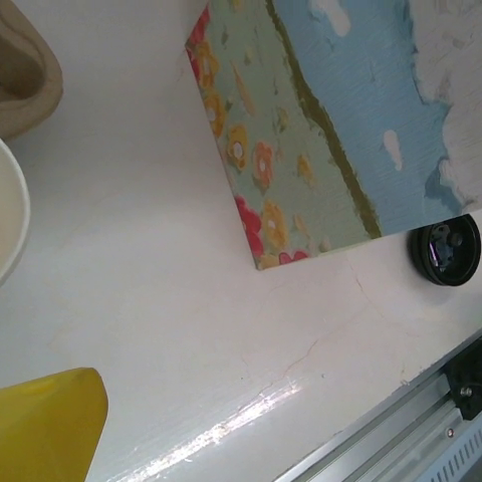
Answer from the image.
For the fingers to line up with the white cup at (1,198), the hand should shift 13.5cm left.
To be level with the white cup at (1,198), the gripper must still advance 9.7cm.
The gripper-frame vertical offset from the gripper line to the white cup at (1,198) comes out to 1.3cm up.
